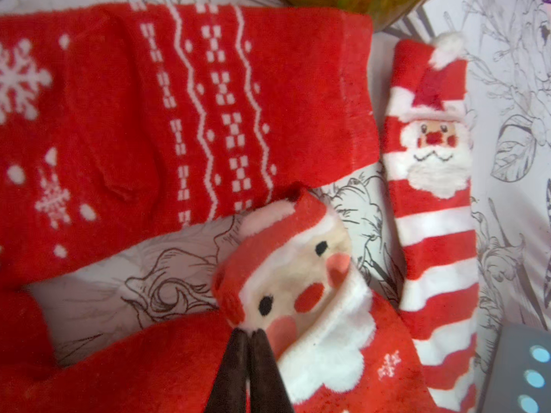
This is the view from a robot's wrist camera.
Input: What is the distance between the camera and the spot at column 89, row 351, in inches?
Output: Roughly 3.5 in.
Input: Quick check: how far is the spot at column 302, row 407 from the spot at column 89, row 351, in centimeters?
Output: Roughly 8.7 cm.
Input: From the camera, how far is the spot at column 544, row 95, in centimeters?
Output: Roughly 24.0 cm.
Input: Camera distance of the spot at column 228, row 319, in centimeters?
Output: Roughly 10.0 cm.
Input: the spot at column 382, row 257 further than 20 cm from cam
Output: Nope.
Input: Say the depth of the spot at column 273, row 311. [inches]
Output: Roughly 4.3 in.
